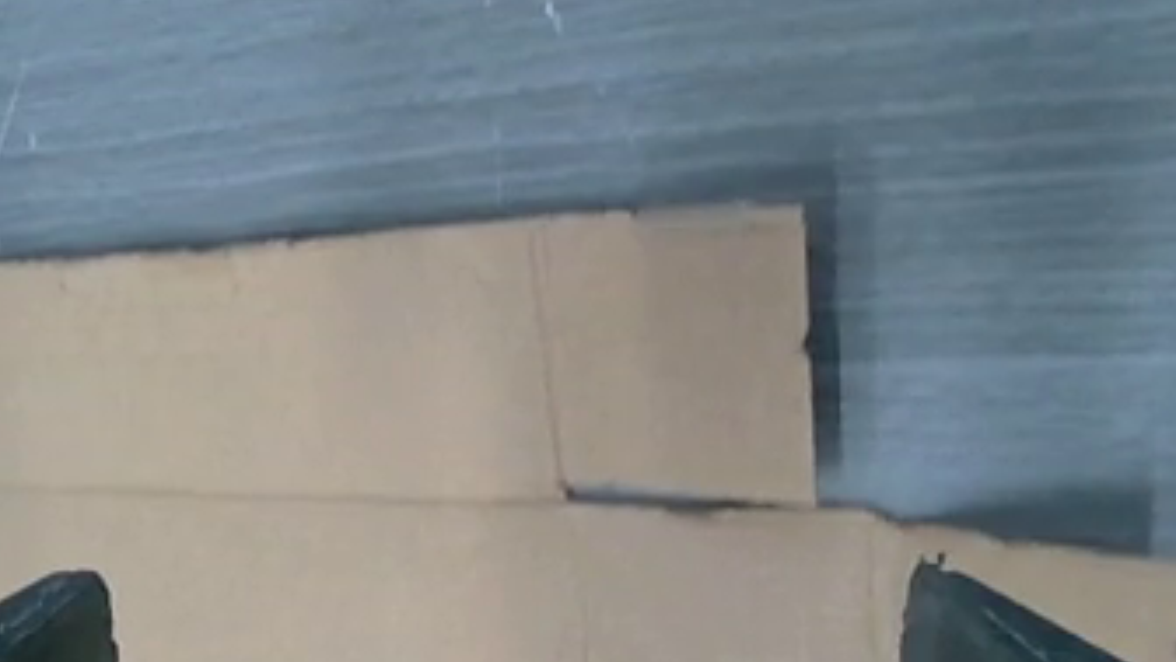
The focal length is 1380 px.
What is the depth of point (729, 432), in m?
0.271
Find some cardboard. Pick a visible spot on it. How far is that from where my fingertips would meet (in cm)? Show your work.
Where the fingertips would meet: pixel (493, 591), depth ≈ 14.9 cm
Cardboard: pixel (558, 355), depth ≈ 28.6 cm
Ahead = object depth - fingertip depth = 28.6 - 14.9 = 13.7 cm
Right of the fingertips ≈ 1.1 cm
Down from the fingertips ≈ -3.2 cm
Straight-line distance = √(ahead² + right² + down²) = √(13.7² + 1.1² + (-3.2)²) = 14.1 cm
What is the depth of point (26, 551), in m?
0.362
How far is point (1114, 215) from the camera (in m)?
0.235
